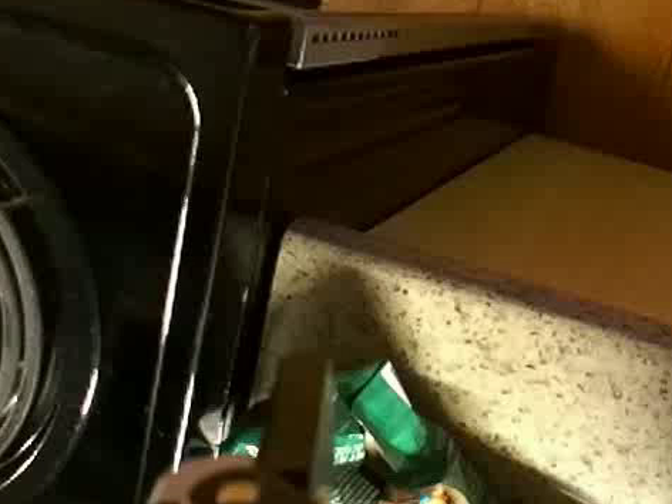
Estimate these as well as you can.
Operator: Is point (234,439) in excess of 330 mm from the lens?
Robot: yes
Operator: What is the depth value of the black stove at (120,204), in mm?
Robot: 456 mm
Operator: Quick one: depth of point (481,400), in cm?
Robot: 47.8 cm
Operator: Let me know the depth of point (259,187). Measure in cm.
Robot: 46.2 cm
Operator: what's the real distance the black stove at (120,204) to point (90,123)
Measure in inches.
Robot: 1.4 in
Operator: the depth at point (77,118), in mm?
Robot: 454 mm
